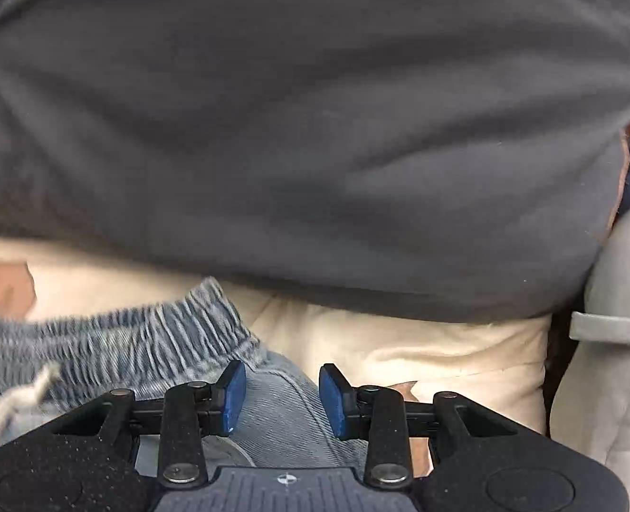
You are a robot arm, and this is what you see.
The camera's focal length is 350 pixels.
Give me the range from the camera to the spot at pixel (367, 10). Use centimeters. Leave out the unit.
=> 12.5
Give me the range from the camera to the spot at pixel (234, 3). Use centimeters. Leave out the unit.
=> 12.8
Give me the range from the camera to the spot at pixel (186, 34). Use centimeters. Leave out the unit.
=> 13.9
